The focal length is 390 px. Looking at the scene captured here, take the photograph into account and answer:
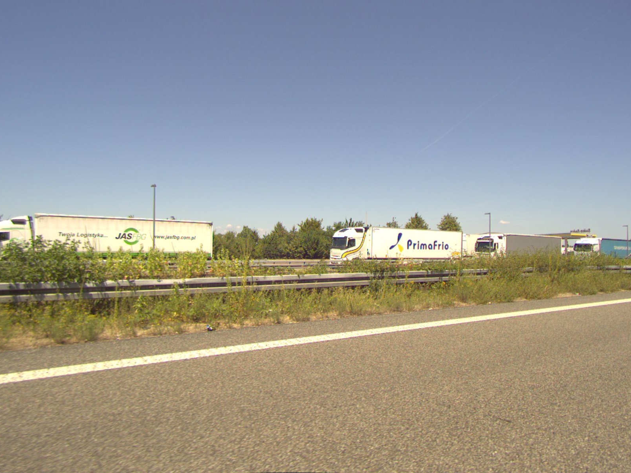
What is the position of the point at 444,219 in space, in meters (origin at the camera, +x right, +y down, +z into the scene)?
(21.50, -2.73, 66.23)

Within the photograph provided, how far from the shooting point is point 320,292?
8872mm

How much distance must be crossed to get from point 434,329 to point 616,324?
3.75 m

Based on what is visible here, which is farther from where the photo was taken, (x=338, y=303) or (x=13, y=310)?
(x=338, y=303)

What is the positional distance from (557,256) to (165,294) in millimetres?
14021

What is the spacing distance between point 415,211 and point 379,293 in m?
68.9

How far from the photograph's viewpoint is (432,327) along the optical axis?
271 inches

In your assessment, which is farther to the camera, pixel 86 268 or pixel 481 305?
pixel 481 305

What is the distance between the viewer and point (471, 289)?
10.4m

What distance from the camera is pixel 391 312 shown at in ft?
26.7

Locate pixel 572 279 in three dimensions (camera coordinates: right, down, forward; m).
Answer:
(8.69, 1.41, 13.68)

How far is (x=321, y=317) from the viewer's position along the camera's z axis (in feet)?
24.3

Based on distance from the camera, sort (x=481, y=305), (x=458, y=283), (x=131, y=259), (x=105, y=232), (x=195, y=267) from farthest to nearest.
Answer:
(x=105, y=232)
(x=458, y=283)
(x=481, y=305)
(x=195, y=267)
(x=131, y=259)

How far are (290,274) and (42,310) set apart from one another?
4.62 meters

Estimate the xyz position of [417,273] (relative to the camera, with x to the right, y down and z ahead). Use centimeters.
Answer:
(279, 98, 1083)

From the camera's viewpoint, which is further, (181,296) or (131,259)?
(131,259)

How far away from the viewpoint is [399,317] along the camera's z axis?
7.42 metres

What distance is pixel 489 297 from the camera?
10.4m

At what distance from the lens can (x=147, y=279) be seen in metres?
6.95

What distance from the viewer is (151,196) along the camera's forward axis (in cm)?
2539

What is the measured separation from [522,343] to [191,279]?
18.8 ft

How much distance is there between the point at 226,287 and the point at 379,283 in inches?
154

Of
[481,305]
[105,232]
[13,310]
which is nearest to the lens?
[13,310]
